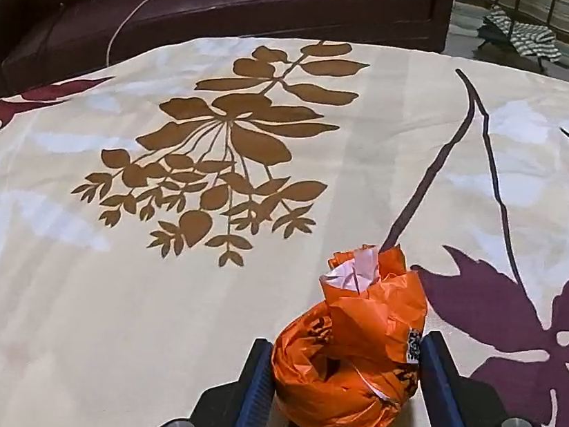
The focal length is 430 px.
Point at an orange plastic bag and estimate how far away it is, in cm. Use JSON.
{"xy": [346, 361], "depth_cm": 10.7}
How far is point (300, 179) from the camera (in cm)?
21.5
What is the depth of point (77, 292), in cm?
15.6
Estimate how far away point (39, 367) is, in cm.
12.9
